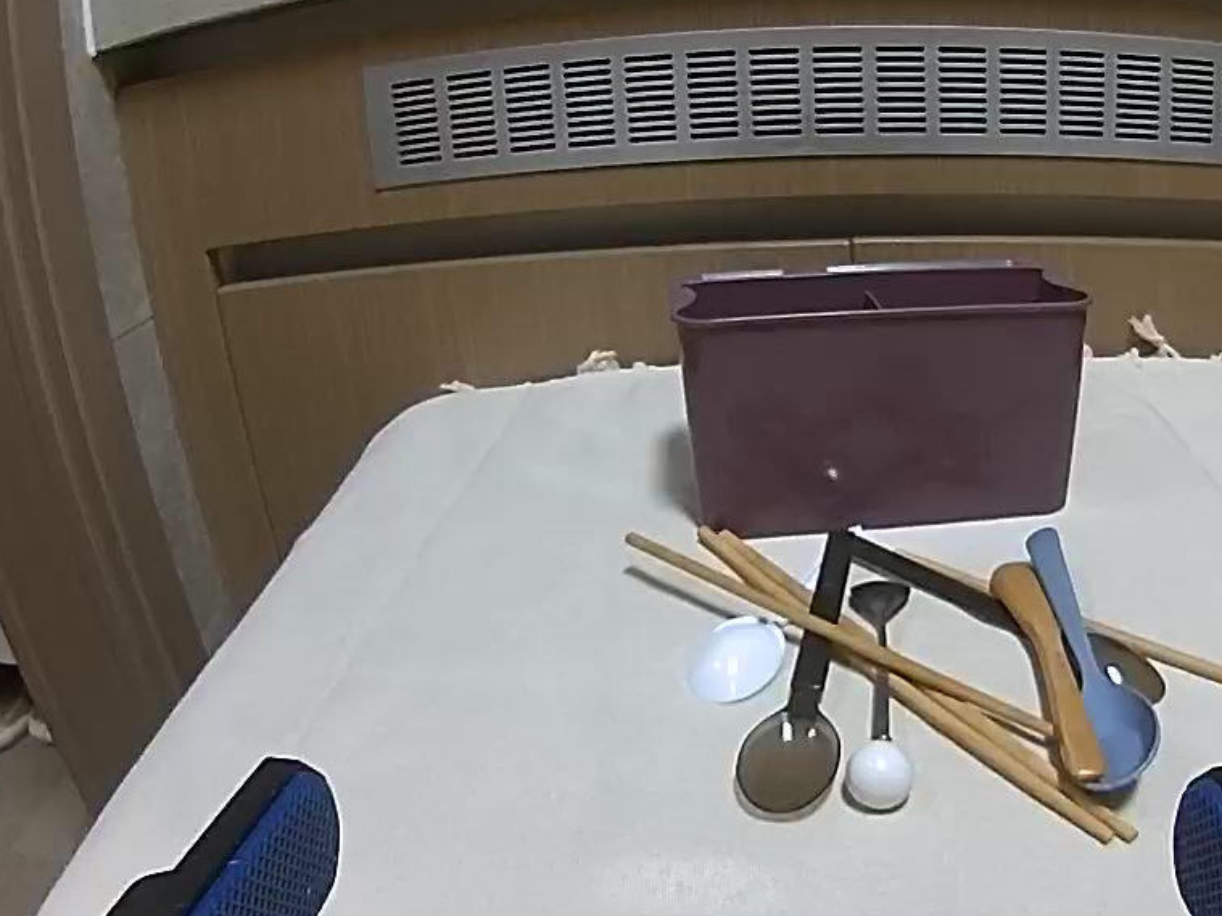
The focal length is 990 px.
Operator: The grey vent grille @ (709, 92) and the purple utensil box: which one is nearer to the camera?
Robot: The purple utensil box
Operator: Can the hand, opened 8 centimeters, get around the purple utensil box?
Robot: No
